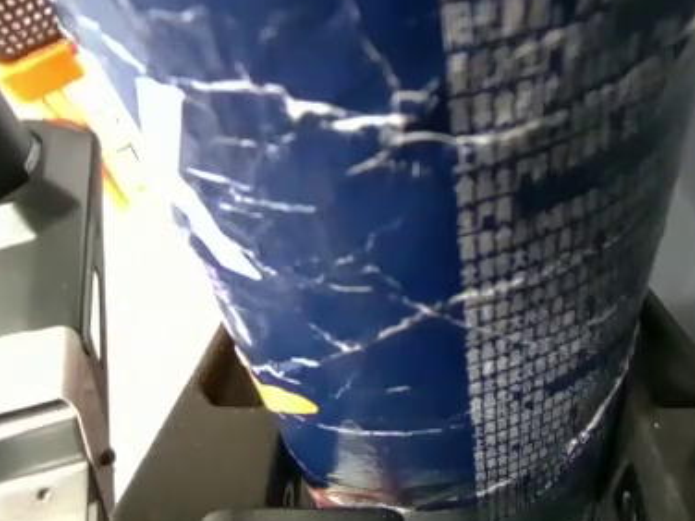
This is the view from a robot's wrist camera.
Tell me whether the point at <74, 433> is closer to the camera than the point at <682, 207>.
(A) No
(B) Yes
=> A
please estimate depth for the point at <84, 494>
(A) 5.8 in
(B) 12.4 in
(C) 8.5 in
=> B
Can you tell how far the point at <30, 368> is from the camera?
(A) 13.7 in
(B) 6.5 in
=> A
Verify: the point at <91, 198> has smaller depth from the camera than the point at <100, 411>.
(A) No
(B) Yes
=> A
